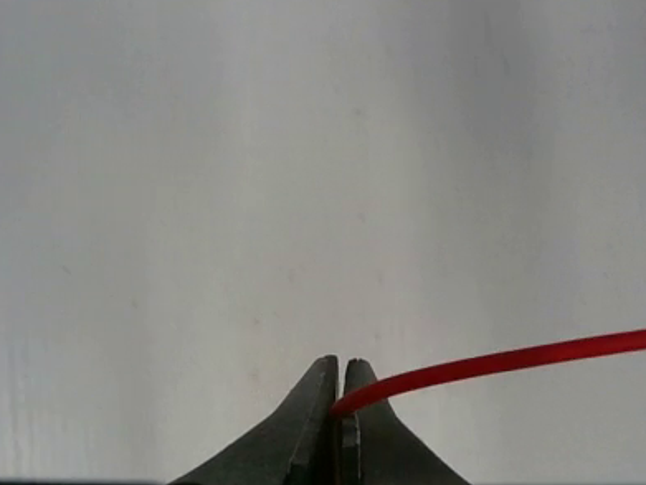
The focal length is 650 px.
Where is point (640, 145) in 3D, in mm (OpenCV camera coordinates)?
(229, -70, 458)

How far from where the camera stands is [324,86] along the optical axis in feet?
1.329

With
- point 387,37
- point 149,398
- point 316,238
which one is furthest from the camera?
point 387,37

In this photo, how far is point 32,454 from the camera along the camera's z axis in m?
0.320

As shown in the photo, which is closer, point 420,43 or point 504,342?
point 504,342

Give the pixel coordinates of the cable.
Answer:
(635,334)

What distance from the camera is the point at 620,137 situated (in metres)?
0.455

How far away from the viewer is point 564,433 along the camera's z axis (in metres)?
0.394

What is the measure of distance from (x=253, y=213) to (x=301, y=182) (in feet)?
0.114

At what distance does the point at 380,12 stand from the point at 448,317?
0.657ft

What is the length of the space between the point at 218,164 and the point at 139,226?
0.057 metres

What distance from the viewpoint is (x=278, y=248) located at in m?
0.375

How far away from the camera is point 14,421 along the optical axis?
32.2cm

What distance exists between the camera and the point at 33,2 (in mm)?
372

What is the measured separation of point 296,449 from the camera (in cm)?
9.0

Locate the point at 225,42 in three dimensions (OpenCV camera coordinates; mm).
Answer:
(-56, -117, 395)

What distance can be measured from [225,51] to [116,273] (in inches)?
5.70

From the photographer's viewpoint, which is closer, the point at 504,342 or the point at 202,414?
the point at 202,414
